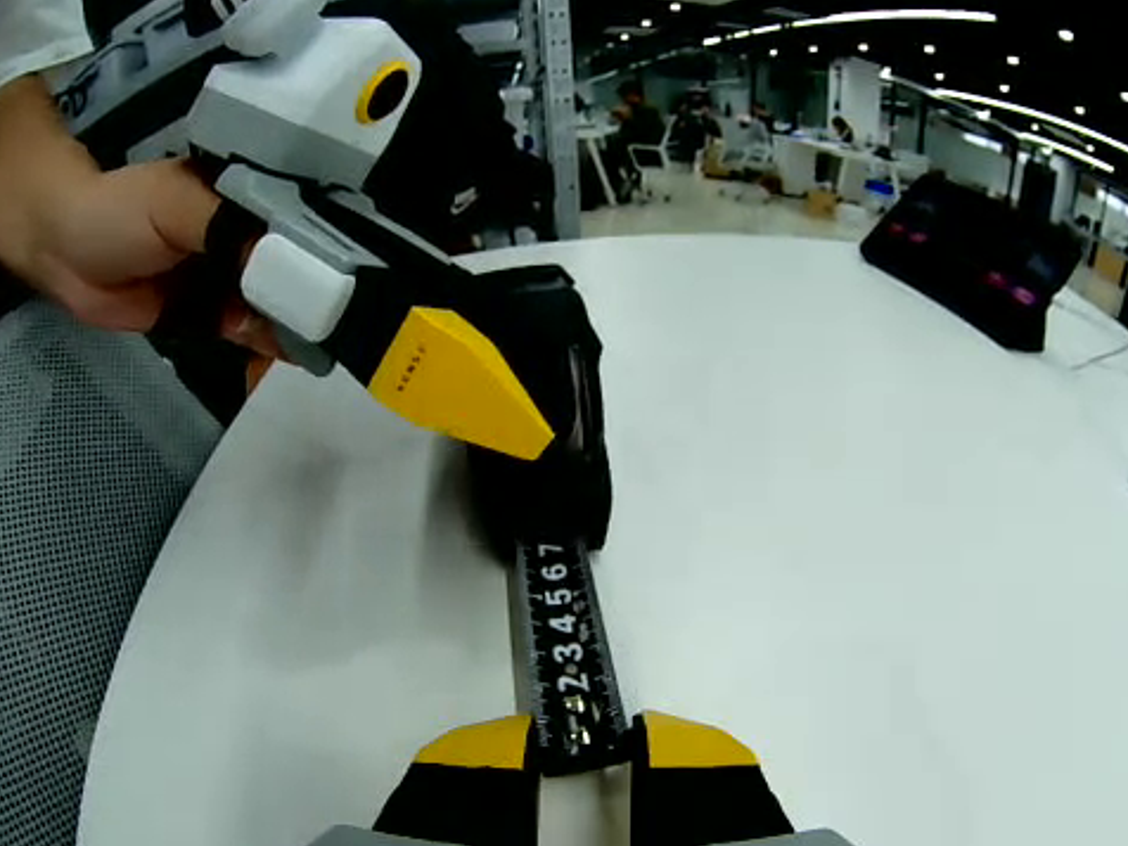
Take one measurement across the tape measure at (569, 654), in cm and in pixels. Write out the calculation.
Real size ≈ 2.2 cm
Edges: (525, 662), (607, 648)
Size in the image = √((607 − 525)² + (662 − 648)²) = 83 px
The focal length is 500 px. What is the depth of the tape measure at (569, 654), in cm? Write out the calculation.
Depth = focal length × real size / size in the image = 500 × 2.2 / 83 = 13.3 cm
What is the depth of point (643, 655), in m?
0.148
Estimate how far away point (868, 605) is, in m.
0.153
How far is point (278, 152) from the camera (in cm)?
11.0
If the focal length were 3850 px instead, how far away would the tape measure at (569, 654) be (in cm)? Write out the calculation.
Depth = focal length × real size / size in the image = 3850 × 2.2 / 83 = 102.0 cm
